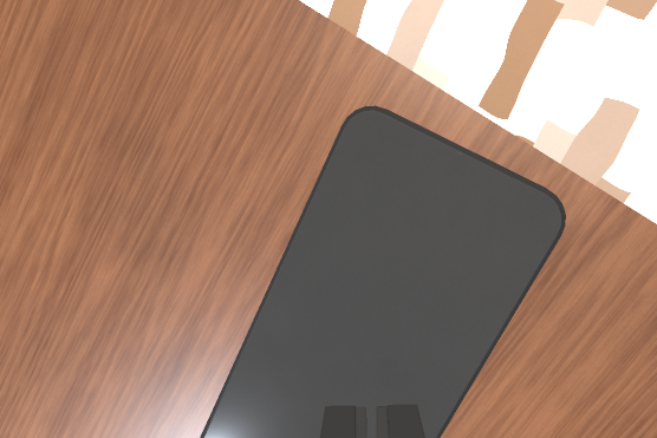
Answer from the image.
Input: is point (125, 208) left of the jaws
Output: yes
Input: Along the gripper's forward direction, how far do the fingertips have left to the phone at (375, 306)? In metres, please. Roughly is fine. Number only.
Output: 0.06
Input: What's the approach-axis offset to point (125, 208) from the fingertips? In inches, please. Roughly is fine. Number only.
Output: 4
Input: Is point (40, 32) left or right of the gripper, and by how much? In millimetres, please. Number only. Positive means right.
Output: -117
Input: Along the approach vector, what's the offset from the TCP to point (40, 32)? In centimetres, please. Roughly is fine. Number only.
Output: 13
